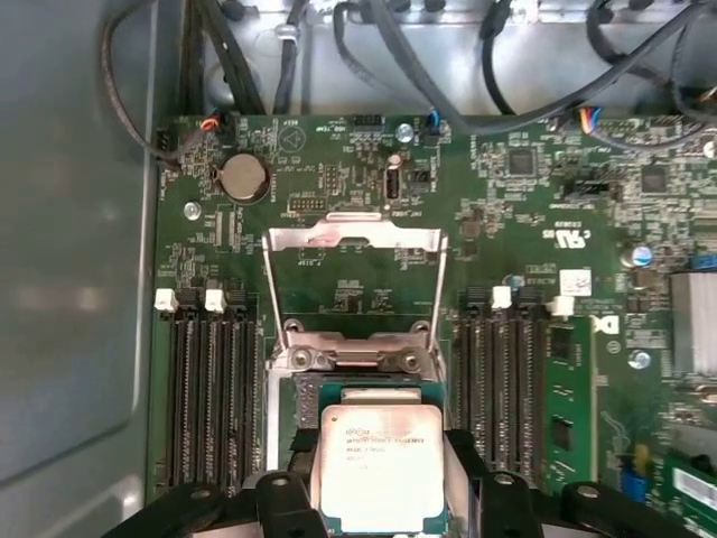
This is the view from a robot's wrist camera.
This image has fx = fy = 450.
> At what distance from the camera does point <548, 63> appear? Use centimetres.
about 21.3 centimetres
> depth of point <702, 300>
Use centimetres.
about 17.8 centimetres
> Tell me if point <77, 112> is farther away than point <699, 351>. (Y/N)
N
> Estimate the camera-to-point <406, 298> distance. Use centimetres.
about 19.3 centimetres
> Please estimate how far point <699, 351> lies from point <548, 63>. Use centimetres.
about 14.5 centimetres
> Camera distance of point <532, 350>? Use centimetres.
about 18.5 centimetres
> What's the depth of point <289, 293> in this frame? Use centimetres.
about 19.4 centimetres
